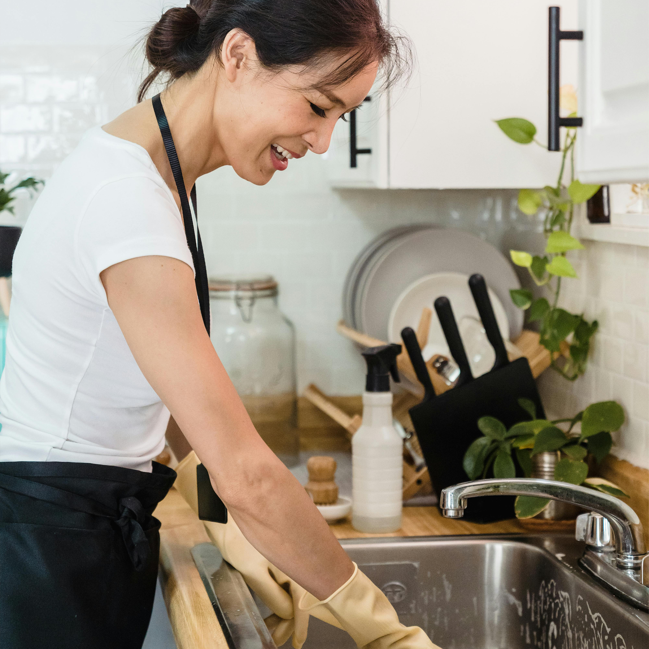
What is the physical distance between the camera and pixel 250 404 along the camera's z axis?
1626 millimetres

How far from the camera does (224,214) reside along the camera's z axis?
5.63 feet

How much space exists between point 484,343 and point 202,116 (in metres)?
0.91

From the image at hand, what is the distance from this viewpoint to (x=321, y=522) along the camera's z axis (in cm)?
74

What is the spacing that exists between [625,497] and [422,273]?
0.70 m

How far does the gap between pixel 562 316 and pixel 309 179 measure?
0.68m

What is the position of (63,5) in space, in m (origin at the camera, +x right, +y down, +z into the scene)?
(-0.55, -0.68, 1.58)

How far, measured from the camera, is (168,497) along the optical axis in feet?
4.35

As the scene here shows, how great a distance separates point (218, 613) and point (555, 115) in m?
0.77

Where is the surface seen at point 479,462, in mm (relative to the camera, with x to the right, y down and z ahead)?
(255, 227, 1220)

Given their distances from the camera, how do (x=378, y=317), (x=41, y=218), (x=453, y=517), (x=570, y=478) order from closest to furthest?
(x=41, y=218) < (x=453, y=517) < (x=570, y=478) < (x=378, y=317)

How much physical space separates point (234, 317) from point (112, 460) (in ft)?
2.68

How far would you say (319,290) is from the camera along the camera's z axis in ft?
5.82

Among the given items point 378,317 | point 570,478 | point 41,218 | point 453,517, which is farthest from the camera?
point 378,317

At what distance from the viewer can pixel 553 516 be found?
3.94 feet

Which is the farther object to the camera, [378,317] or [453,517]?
[378,317]

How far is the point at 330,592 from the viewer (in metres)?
0.77

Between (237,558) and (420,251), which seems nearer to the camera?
(237,558)

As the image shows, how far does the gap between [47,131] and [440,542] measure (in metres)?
1.17

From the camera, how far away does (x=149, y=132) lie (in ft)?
2.57

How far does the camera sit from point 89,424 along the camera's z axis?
795mm

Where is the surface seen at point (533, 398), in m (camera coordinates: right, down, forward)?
(0.38, 0.13, 1.34)

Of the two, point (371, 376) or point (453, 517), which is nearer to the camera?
point (453, 517)
